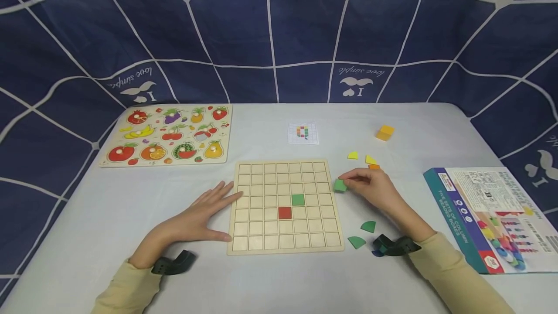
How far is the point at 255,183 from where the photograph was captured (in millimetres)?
454

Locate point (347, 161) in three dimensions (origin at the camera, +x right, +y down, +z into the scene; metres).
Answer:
(0.159, 0.013, 0.492)

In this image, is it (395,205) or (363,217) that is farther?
(363,217)

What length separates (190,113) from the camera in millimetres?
579

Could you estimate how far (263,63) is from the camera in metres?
0.492

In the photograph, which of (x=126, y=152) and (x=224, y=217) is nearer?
(x=224, y=217)

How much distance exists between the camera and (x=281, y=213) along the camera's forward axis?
41.5 cm

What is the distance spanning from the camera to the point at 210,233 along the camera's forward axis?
36.8 cm

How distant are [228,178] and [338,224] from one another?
26.2cm

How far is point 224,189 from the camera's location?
434 mm

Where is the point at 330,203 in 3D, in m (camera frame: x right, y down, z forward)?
(0.102, 0.110, 0.429)

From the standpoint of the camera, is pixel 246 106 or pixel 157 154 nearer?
pixel 157 154

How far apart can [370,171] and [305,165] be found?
0.151 meters

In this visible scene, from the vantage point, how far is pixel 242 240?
0.384 metres

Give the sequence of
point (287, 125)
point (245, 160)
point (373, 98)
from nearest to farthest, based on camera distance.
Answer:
point (245, 160)
point (287, 125)
point (373, 98)

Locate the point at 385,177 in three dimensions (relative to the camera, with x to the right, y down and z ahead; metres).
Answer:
(0.192, 0.042, 0.375)

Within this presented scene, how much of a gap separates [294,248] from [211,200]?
19.5 cm

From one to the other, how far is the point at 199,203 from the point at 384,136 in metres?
0.479

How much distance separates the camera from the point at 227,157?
496 mm

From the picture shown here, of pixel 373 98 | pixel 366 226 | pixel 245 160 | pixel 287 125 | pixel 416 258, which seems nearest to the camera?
pixel 416 258

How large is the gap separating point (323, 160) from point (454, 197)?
0.907ft

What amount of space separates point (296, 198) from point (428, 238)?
23.4 centimetres

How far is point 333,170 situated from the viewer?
47.5 cm
